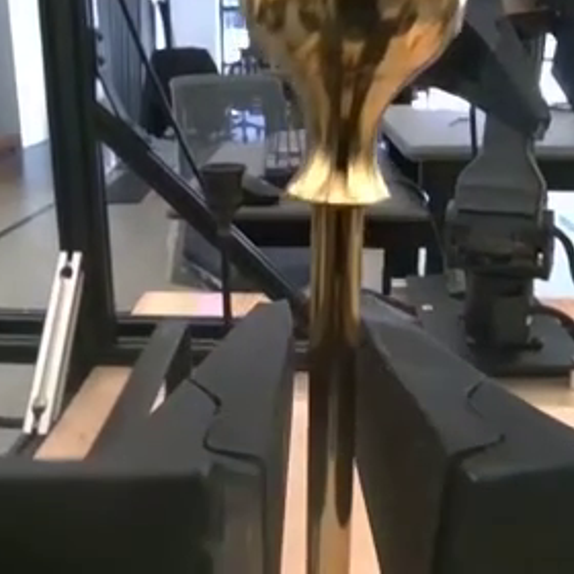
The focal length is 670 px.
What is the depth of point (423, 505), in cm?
7.0
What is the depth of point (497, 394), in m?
0.070
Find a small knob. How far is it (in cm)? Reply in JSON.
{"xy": [224, 173], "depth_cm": 42.7}
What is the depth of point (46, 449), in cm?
47.0
